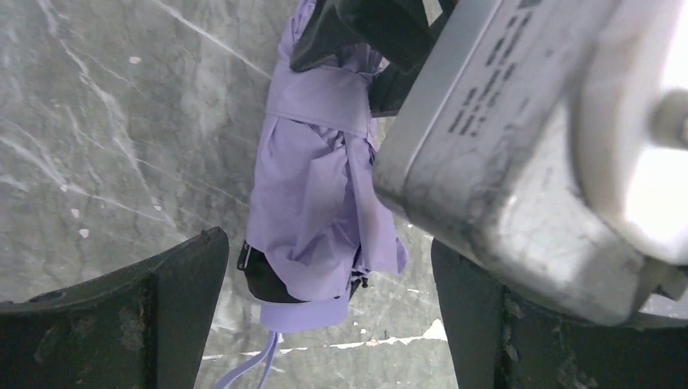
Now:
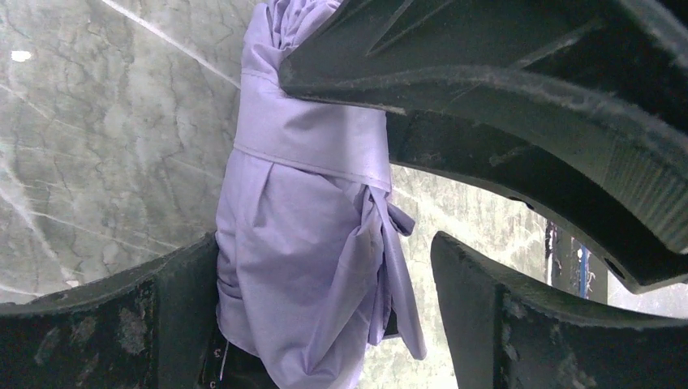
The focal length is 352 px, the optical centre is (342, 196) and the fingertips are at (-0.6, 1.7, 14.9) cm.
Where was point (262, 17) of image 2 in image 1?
[289, 26]
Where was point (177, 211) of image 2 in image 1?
[224, 166]
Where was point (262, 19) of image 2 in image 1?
[289, 28]
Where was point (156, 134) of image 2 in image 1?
[213, 112]
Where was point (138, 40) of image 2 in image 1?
[204, 48]
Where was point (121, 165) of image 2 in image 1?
[189, 132]
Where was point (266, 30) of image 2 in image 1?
[290, 34]
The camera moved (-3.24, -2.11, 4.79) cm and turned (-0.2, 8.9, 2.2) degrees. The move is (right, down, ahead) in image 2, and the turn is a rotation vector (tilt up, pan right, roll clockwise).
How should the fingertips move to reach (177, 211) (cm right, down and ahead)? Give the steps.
Same point in image 1: (224, 166)
Lens distortion: small
Without the rotation = (224, 166) rotated by (0.2, -8.9, -2.2) degrees = (158, 169)
Disparity in y = 169 − 211 = -42 px
Pixels from centre = 169 − 196 = -27 px
Depth = (focal length × move down − pixels from centre × move ahead) ÷ disparity = (352 × (-2.11) − (-27) × 4.79) ÷ (-42) = (-742.72 − (-129.33)) ÷ (-42) = -613.39 ÷ (-42) = 14.6 cm
Right of the camera = (x − centre x) × depth ÷ focal length = (177 − 342) × 14.6 ÷ 352 = -6.8 cm
Down from the camera = (y − centre y) × depth ÷ focal length = (211 − 196) × 14.6 ÷ 352 = 0.6 cm
From the fingertips = (right, down, depth) − fingertips = (-6.8, 0.6, 14.6) − (-0.6, 1.7, 14.9) = (-6.2, -1.1, -0.3) cm
Between the fingers? no
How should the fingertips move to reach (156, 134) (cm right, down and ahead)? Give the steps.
Same point in image 1: (213, 112)
Lens distortion: small
Without the rotation = (213, 112) rotated by (0.2, -8.9, -2.2) degrees = (143, 111)
Disparity in y = 111 − 134 = -23 px
Pixels from centre = 111 − 196 = -85 px
Depth = (focal length × move down − pixels from centre × move ahead) ÷ disparity = (352 × (-2.11) − (-85) × 4.79) ÷ (-23) = (-742.72 − (-407.15)) ÷ (-23) = -335.57 ÷ (-23) = 14.6 cm
Right of the camera = (x − centre x) × depth ÷ focal length = (156 − 342) × 14.6 ÷ 352 = -7.7 cm
Down from the camera = (y − centre y) × depth ÷ focal length = (134 − 196) × 14.6 ÷ 352 = -2.6 cm
From the fingertips = (right, down, depth) − fingertips = (-7.7, -2.6, 14.6) − (-0.6, 1.7, 14.9) = (-7.1, -4.3, -0.3) cm
Between the fingers? no
